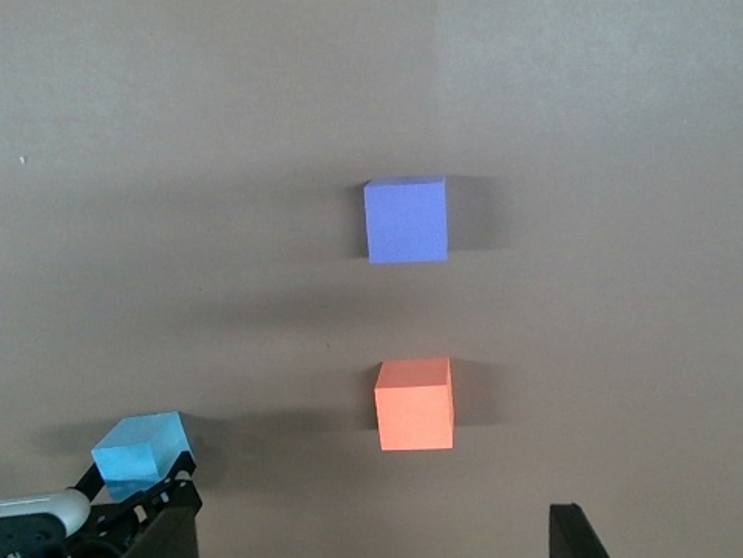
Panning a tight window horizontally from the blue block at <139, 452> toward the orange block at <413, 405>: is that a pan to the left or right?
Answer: right
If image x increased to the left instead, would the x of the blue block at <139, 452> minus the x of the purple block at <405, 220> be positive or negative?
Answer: positive
